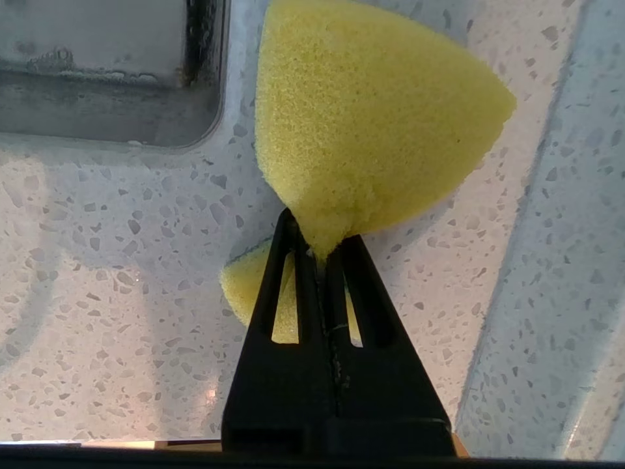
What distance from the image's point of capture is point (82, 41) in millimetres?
120

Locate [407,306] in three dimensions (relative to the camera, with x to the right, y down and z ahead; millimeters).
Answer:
(34, 26, 156)

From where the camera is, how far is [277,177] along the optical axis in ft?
0.384

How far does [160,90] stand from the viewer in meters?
0.129

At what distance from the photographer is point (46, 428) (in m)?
0.147

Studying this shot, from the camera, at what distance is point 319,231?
0.115 m

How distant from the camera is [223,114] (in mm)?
127

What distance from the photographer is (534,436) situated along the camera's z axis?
14.4 centimetres

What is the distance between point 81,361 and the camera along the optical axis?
143 mm

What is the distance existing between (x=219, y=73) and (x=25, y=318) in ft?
0.341

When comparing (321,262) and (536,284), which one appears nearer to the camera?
(321,262)

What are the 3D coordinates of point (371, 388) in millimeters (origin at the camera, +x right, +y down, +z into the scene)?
(10, 27, 74)

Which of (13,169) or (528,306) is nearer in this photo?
(13,169)

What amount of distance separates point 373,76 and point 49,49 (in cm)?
9.6

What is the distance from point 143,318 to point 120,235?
0.032 metres

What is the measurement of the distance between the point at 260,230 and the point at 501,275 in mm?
90

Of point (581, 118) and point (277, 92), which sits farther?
point (581, 118)

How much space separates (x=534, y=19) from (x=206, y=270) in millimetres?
131

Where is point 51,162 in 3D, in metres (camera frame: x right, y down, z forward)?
(-0.079, -0.022, 0.120)

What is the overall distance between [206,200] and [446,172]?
74 millimetres

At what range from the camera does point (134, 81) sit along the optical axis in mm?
127
